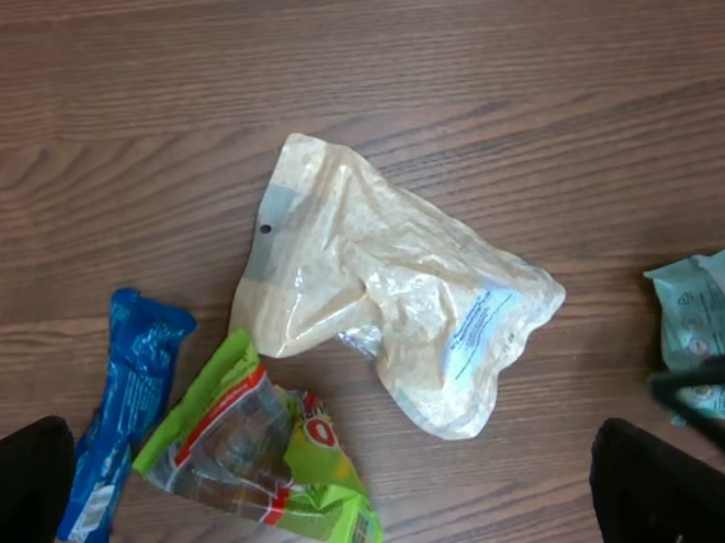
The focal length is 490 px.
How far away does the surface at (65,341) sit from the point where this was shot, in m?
0.333 m.
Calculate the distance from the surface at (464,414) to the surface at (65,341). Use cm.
28.1 cm.
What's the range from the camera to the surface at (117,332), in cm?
30.5 cm.
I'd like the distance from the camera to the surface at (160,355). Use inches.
12.3 in.
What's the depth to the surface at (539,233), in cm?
37.2 cm.
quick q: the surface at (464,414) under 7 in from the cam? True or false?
False.
